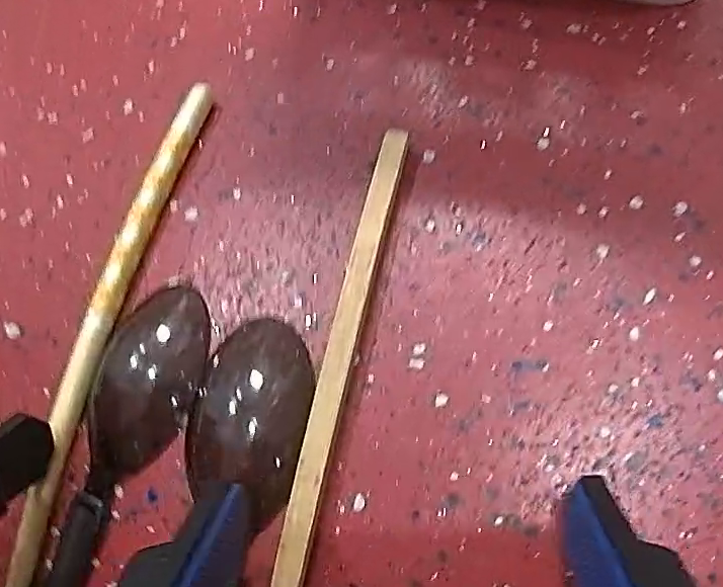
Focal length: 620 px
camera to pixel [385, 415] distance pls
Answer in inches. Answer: 5.4 inches, roughly.
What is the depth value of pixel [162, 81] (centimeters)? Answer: Looks like 20.1 centimeters.
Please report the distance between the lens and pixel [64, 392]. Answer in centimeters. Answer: The depth is 15.2 centimeters.
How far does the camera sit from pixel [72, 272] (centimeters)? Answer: 17.6 centimeters or so.
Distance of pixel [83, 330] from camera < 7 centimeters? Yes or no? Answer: no
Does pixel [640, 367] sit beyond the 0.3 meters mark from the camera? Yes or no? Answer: no
